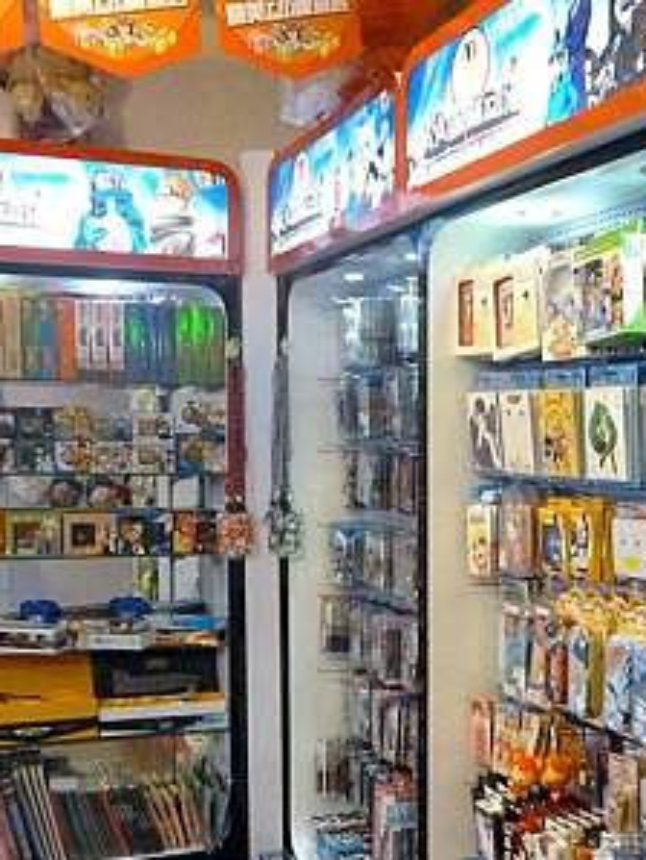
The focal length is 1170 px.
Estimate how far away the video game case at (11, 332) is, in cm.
275.2
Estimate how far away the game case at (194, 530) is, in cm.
289.8
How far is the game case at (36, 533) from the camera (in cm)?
275.4
